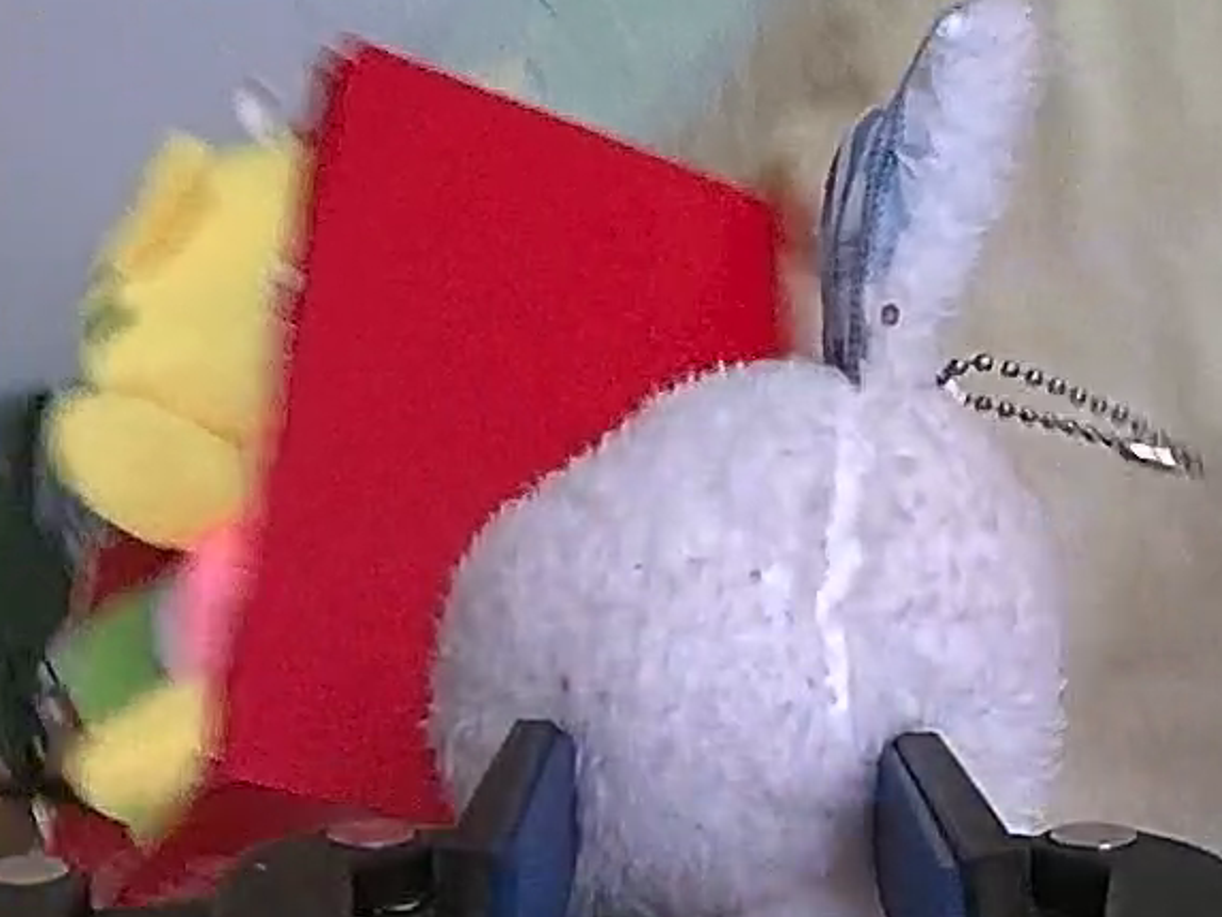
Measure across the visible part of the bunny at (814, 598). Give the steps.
Actual size ≈ 5.8 cm
Opposite edges: (444, 614), (1060, 588)
Size in pixels = √((1060 - 444)² + (614 - 588)²) = 617 px
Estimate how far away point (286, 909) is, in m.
0.08
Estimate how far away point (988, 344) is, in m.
0.33
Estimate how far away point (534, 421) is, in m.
0.37
